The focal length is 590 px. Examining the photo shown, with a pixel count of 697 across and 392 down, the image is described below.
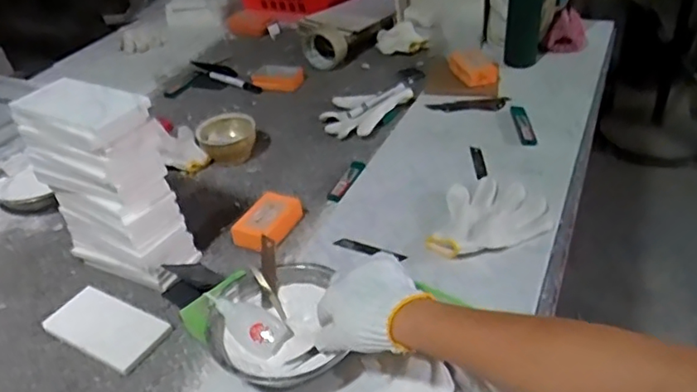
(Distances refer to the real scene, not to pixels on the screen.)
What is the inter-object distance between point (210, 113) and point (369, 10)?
0.455 m

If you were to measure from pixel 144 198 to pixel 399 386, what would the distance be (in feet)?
1.211

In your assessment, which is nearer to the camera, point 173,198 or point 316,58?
point 173,198

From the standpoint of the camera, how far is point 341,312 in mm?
534

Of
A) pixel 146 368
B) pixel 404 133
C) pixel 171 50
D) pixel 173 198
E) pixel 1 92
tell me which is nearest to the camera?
pixel 146 368

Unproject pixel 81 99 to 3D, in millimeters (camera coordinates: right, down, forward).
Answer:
(-304, -109, 667)

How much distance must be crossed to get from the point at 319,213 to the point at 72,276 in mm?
352

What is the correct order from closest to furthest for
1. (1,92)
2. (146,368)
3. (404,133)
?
1. (146,368)
2. (404,133)
3. (1,92)

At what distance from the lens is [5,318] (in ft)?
2.439

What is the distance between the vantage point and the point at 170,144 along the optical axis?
3.432 ft

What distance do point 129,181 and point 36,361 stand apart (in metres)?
0.235

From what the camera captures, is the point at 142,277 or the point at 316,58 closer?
the point at 142,277

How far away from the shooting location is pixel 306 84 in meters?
1.230

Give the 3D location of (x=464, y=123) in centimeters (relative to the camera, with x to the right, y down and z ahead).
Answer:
(20.8, -13.0, 104.8)

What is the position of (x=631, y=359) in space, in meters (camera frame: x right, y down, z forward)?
(0.170, 0.098, 0.353)

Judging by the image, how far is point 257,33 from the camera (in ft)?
5.130

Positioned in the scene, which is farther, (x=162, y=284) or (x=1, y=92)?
(x=1, y=92)

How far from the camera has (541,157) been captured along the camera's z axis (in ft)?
3.101

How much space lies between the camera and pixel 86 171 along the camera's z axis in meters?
0.661

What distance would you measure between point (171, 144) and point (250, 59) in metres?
0.430

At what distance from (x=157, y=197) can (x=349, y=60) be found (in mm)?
768

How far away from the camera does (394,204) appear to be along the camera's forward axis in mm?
846

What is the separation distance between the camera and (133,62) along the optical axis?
1.411 m
